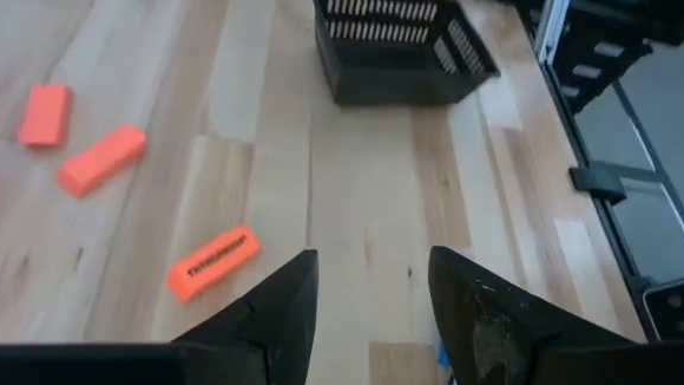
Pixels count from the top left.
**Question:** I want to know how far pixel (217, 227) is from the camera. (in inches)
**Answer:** Its depth is about 10.4 inches.

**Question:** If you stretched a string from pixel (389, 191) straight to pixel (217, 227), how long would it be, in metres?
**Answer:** 0.138 metres or so.

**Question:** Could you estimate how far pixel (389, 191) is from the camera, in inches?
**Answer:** Close to 12.5 inches.

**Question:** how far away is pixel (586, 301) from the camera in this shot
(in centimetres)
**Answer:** That's 30.8 centimetres.

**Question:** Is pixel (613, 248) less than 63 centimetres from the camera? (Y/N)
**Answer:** Y

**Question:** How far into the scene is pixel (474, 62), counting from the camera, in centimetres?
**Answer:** 36.8 centimetres, roughly.

